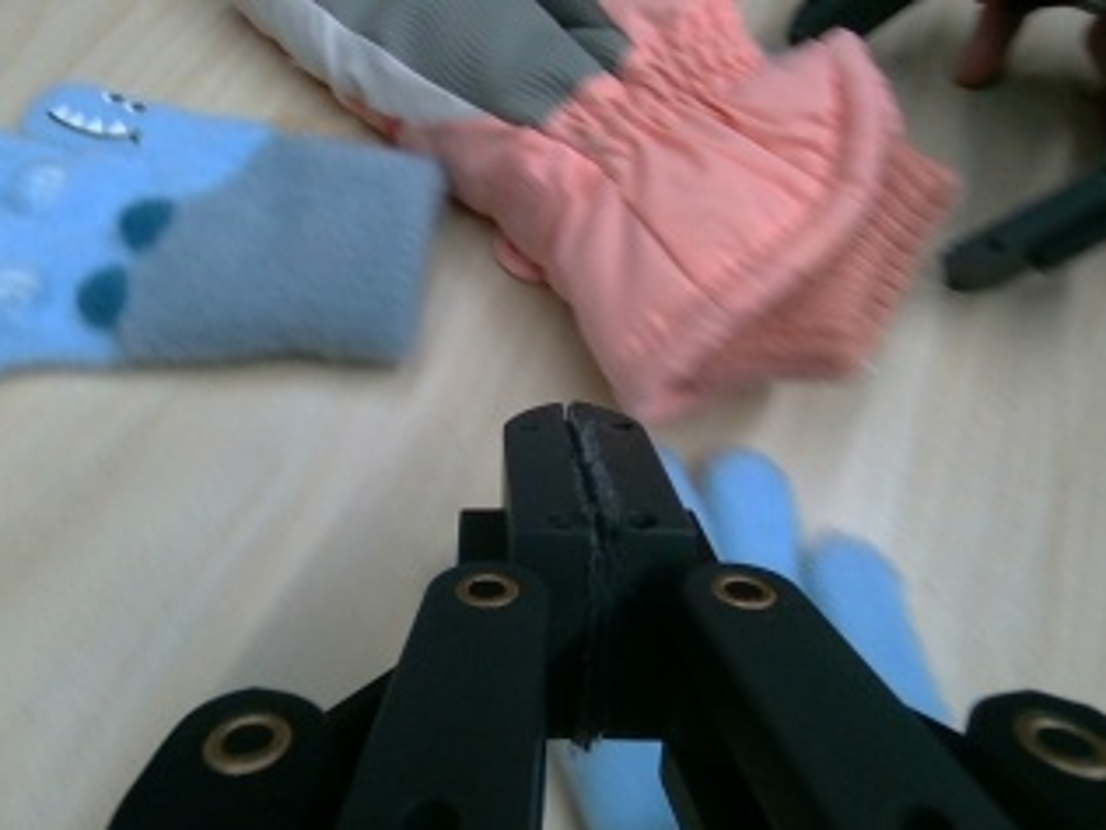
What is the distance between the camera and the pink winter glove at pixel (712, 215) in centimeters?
14.8 centimeters.
